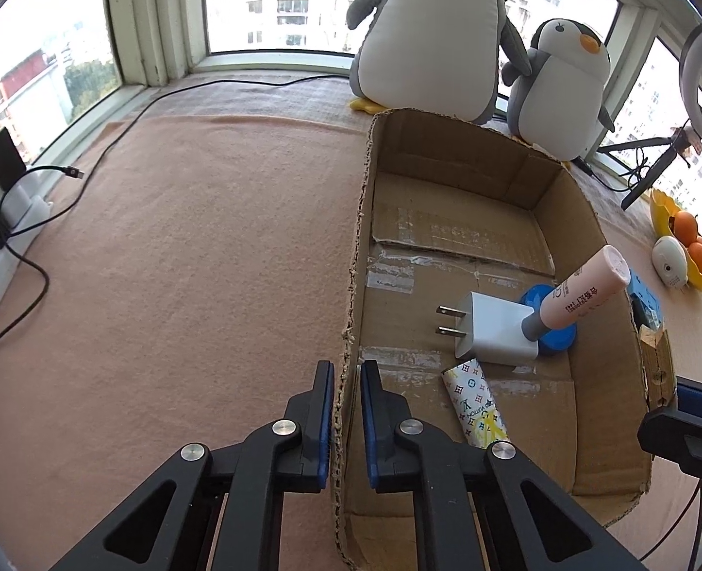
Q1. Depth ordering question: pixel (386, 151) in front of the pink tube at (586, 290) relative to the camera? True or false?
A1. False.

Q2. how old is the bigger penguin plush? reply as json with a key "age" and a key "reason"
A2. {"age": null, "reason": "can't tell the plush's age from a photo"}

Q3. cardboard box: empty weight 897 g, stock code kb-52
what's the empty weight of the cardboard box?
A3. the cardboard box weighs 897 g when empty.

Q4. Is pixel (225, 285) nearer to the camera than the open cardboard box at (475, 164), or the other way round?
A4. It looks like pixel (225, 285) is nearer.

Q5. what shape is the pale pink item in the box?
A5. a long cylinder

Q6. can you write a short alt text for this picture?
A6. a robot gripper reaches over an open cardboard box holding a few small items, with penguin plushies by the windows.

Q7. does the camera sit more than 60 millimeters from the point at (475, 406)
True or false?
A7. True.

